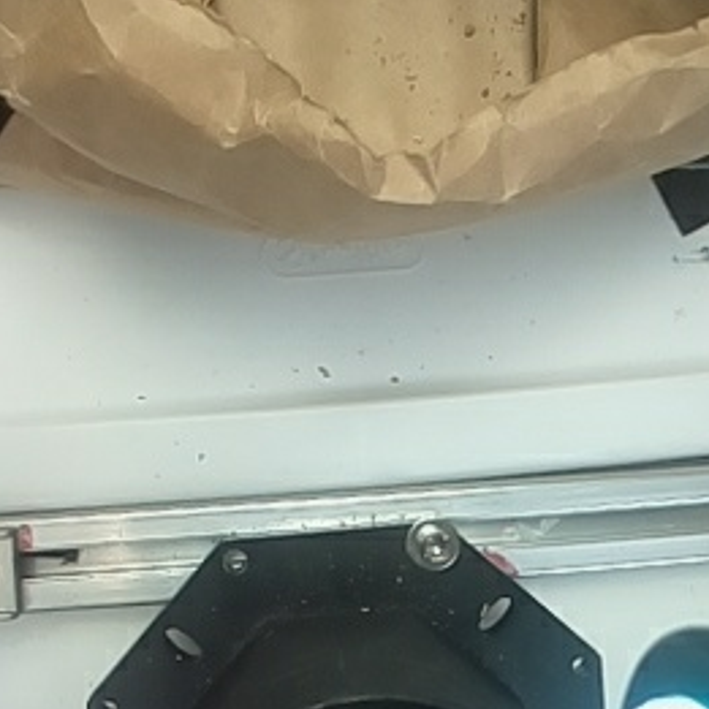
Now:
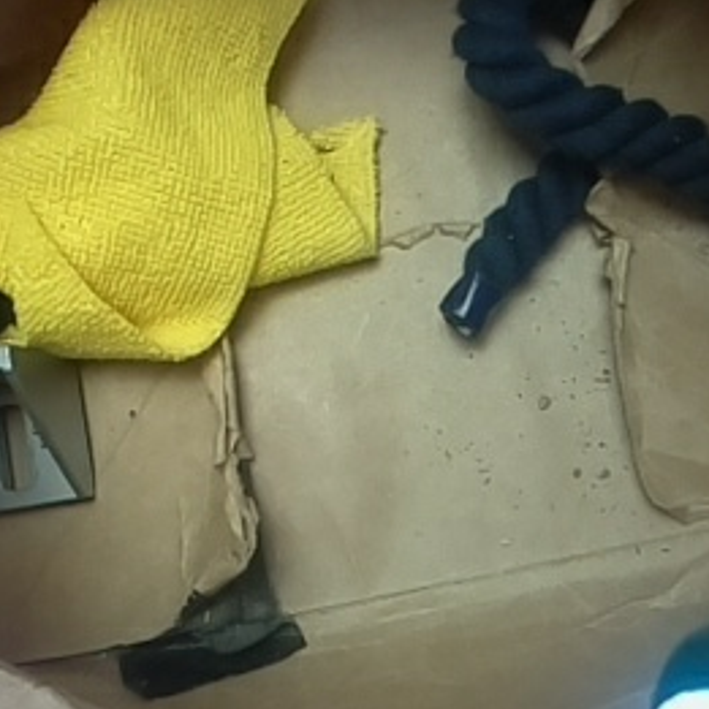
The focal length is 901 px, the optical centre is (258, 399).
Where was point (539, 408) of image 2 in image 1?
[464, 35]
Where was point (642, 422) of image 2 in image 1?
[546, 54]
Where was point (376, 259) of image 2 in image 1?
out of view
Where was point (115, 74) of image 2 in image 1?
out of view
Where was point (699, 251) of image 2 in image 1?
out of view
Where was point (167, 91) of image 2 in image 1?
out of view
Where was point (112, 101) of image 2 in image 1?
out of view
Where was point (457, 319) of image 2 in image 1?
out of view
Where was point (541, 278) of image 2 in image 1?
out of view
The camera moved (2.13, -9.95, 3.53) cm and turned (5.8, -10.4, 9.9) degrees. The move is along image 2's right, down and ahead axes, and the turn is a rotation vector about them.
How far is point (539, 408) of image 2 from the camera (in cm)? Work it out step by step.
Same point in image 1: (464, 35)
Lens distortion: small
Without the rotation = (464, 35) rotated by (-5.8, 10.4, -9.9) degrees = (572, 77)
Shift in y = 77 − 408 = -331 px
Pixels from centre = 77 − 399 = -322 px
Depth = (focal length × move down − pixels from centre × move ahead) ÷ shift = (901 × (-9.95) − (-322) × 3.53) ÷ (-331) = (-8964.95 − (-1136.66)) ÷ (-331) = -7828.29 ÷ (-331) = 23.7 cm
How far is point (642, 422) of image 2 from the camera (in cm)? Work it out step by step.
Same point in image 1: (546, 54)
Lens distortion: small
Without the rotation = (546, 54) rotated by (-5.8, 10.4, -9.9) degrees = (664, 75)
Shift in y = 75 − 422 = -347 px
Pixels from centre = 75 − 399 = -324 px
Depth = (focal length × move down − pixels from centre × move ahead) ÷ shift = (901 × (-9.95) − (-324) × 3.53) ÷ (-347) = (-8964.95 − (-1143.72)) ÷ (-347) = -7821.23 ÷ (-347) = 22.5 cm
